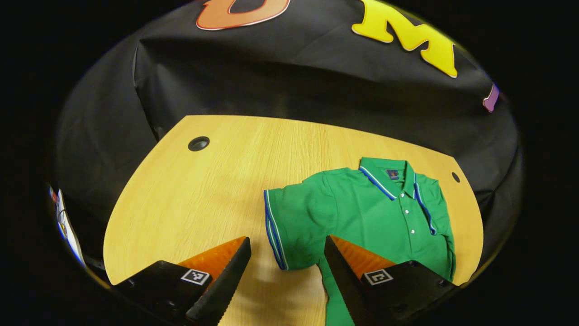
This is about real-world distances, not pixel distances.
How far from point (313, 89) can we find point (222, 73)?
0.815ft

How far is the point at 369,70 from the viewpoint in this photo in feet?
0.778

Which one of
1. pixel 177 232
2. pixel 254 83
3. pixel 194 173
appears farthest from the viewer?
pixel 254 83

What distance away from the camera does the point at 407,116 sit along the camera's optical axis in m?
0.330

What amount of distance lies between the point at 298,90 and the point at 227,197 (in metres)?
0.322

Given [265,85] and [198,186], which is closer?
[198,186]

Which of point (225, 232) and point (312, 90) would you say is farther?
point (312, 90)

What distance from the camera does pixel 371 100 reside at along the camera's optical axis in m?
0.315

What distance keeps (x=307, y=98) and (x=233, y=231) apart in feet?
1.221

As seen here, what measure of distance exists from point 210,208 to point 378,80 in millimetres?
483

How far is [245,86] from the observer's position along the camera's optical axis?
313 mm

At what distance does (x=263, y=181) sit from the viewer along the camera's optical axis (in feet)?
0.750

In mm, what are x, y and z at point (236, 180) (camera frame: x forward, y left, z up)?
(224, 87, -31)

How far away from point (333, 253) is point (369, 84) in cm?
40.2

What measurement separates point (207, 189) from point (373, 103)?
0.463 meters

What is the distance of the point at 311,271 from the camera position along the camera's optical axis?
0.488ft

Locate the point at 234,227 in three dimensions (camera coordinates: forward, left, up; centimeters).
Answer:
(18.1, 8.0, -10.4)

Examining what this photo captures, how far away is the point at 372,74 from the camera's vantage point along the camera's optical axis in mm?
246

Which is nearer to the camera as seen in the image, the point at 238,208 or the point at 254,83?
the point at 238,208

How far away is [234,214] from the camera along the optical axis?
192 millimetres

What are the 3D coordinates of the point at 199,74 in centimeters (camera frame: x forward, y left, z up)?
(26.4, 25.0, 28.4)

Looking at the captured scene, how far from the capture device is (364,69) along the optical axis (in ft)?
0.783

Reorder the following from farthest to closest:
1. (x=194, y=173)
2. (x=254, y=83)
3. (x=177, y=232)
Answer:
(x=254, y=83) > (x=194, y=173) > (x=177, y=232)
